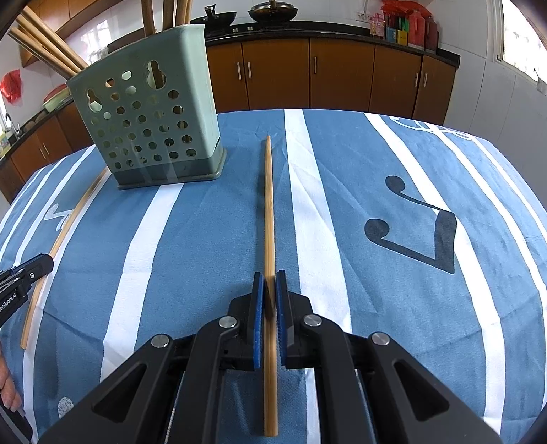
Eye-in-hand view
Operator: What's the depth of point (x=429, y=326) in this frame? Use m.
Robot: 0.101 m.
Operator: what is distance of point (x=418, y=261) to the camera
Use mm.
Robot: 132 mm.
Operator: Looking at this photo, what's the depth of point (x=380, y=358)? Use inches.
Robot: 2.2 in.
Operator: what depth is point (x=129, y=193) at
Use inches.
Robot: 7.9 in.
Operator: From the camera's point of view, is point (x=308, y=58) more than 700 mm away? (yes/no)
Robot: Yes.
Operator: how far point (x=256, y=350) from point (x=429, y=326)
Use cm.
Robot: 11.2 cm.
